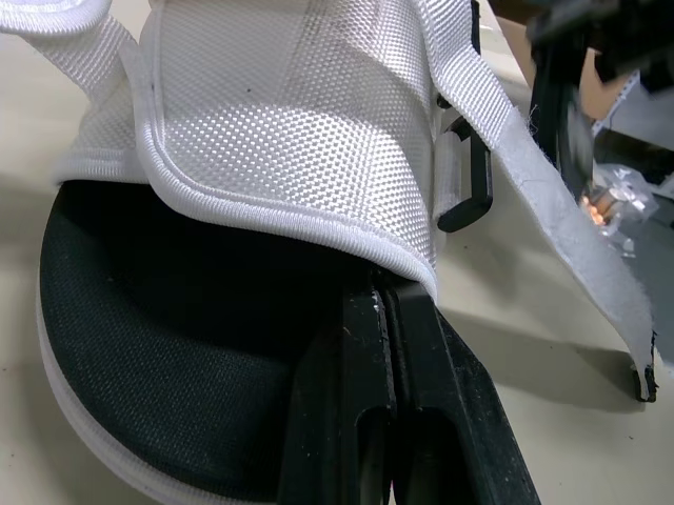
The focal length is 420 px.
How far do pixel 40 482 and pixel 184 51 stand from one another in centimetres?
9.5

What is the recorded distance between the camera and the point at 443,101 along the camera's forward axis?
10.3cm

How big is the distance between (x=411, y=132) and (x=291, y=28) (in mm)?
38

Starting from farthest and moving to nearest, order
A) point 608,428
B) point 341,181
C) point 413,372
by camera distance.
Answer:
point 608,428, point 341,181, point 413,372

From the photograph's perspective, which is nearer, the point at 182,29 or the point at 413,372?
the point at 413,372

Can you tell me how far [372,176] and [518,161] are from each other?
4.5 cm

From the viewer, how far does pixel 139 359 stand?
84 millimetres

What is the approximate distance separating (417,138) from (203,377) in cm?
7.0

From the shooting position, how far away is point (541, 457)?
0.348 ft

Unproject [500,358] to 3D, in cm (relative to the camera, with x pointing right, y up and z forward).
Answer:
(4.9, -3.1, 12.5)

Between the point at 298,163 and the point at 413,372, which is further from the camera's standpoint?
the point at 298,163

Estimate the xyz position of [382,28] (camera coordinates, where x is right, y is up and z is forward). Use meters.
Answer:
(0.011, 0.056, 0.101)

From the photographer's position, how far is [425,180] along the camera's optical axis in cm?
9.5

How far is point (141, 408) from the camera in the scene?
78mm

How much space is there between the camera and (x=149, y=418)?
77 millimetres

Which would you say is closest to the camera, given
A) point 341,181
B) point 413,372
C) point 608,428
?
point 413,372

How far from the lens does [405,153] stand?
0.302 feet

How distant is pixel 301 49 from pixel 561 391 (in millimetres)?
118

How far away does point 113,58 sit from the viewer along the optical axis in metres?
0.11

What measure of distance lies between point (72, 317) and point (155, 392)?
0.03 metres

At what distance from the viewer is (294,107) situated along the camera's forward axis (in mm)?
90

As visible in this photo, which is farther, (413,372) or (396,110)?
(396,110)

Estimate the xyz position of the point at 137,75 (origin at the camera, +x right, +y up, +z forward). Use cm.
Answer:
(-4.8, 4.3, 9.8)
